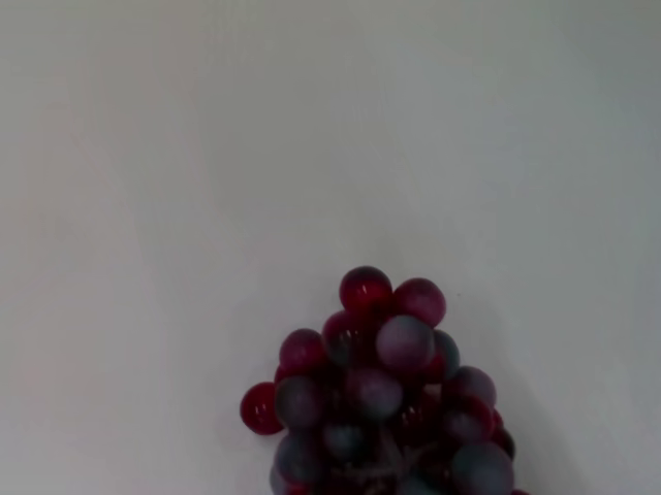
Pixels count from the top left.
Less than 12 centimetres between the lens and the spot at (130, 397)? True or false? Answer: False
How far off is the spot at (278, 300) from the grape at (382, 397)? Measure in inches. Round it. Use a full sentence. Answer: Measured in 3D, the distance from the grape at (382, 397) to the spot at (278, 300) is 3 inches.
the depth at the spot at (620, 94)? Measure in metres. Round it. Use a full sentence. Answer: The camera sees the spot at (620, 94) at a depth of 0.31 metres.
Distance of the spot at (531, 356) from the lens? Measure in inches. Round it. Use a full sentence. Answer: The camera sees the spot at (531, 356) at a depth of 11 inches.
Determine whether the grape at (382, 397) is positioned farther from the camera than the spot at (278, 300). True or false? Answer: False
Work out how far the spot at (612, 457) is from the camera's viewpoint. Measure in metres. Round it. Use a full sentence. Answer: In this image, the depth of the spot at (612, 457) is roughly 0.27 metres.
